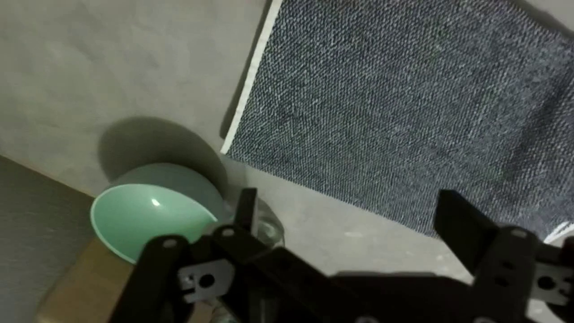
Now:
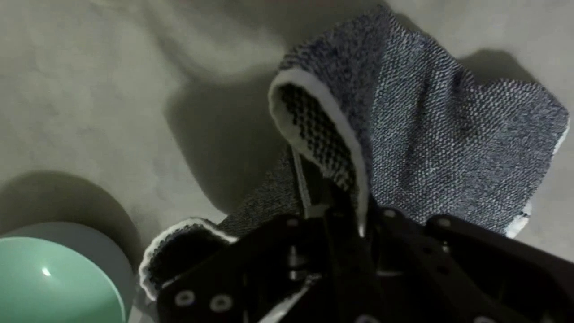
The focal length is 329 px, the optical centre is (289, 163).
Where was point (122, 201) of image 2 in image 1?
[212, 144]
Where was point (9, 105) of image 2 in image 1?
[107, 58]
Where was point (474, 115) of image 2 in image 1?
out of view
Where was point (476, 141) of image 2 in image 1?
out of view
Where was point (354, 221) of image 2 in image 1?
on the gripper
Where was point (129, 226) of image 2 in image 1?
[217, 164]
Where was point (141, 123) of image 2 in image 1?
[232, 78]
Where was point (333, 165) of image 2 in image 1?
moved
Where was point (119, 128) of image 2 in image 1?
[210, 81]
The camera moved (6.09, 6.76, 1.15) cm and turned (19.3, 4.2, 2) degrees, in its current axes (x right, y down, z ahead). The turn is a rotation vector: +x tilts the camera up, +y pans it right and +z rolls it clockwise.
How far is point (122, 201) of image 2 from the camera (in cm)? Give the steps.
Same point in image 1: (212, 144)
Lens distortion: small
With the camera's turn undone = (212, 144) rotated by (-19.3, -4.2, -2) degrees = (184, 262)
Shift in x = 184 - 122 = 62 px
Pixels from centre = 184 - 289 = -105 px
Depth = (focal length · move right - pixels from centre · move ahead) / shift = (329 · 6.09 - (-105) · 1.15) / 62 = (2003.61 - (-120.75)) / 62 = 2124.36 / 62 = 34.3 cm
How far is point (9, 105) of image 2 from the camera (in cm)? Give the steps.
Same point in image 1: (107, 58)
Lens distortion: small
With the camera's turn undone = (107, 58) rotated by (-19.3, -4.2, -2) degrees = (82, 177)
Shift in x = 82 - 9 = 73 px
Pixels from centre = 82 - 289 = -207 px
Depth = (focal length · move right - pixels from centre · move ahead) / shift = (329 · 6.09 - (-207) · 1.15) / 73 = (2003.61 - (-238.05)) / 73 = 2241.66 / 73 = 30.7 cm
